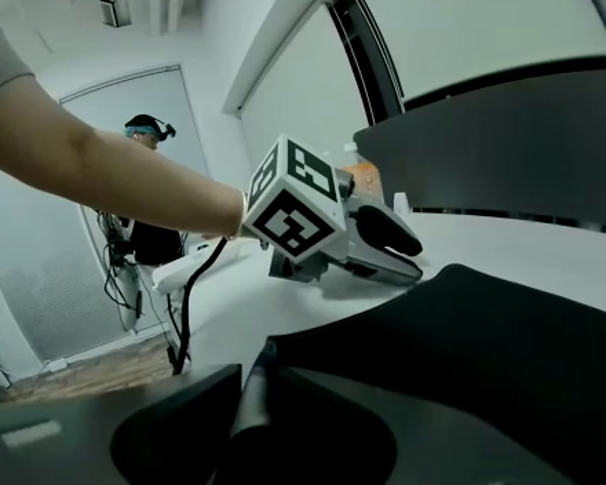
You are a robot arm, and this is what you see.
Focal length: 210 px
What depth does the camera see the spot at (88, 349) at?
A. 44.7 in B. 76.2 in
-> A
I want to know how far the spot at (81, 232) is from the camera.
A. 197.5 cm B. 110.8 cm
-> B
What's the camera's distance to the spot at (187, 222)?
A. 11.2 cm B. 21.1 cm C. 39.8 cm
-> B
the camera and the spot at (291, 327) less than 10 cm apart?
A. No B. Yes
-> A
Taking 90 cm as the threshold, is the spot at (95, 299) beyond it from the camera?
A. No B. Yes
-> B
